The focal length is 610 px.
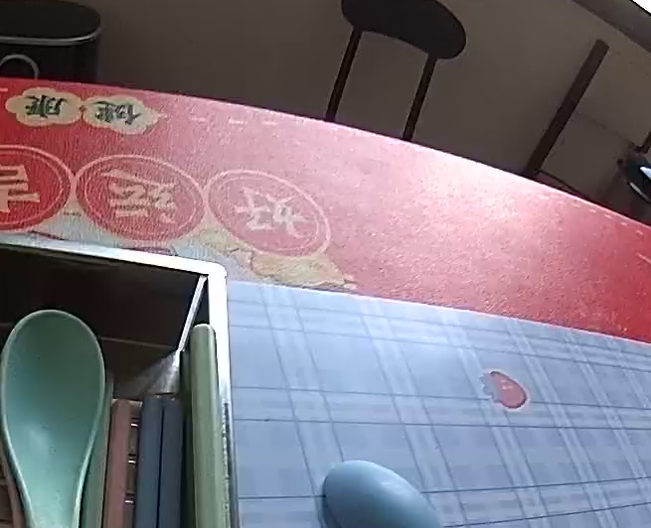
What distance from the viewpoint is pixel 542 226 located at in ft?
1.644

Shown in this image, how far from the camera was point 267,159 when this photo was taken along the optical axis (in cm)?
39.9

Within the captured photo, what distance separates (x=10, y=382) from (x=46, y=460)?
1.16 inches

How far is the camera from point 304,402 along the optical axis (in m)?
0.247

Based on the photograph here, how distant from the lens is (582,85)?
1398mm

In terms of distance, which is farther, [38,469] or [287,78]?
[287,78]

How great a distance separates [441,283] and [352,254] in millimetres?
58

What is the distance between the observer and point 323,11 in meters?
1.128

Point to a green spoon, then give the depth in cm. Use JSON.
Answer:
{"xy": [48, 443], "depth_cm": 16.8}

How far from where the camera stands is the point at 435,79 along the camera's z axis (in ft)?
4.268

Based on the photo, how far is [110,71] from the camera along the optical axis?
107.0 cm

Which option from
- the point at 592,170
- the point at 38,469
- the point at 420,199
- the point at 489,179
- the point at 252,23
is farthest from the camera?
the point at 592,170

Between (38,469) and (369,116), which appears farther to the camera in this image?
(369,116)

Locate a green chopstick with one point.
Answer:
[212, 463]

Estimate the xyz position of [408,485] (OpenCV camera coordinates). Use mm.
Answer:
(32, 79, 212)

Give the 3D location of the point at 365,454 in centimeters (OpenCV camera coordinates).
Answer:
(1.7, 7.6, 23.9)

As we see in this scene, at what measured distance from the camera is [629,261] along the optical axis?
0.545 m

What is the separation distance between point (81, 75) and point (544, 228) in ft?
2.388

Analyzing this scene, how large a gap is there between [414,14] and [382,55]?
121 mm
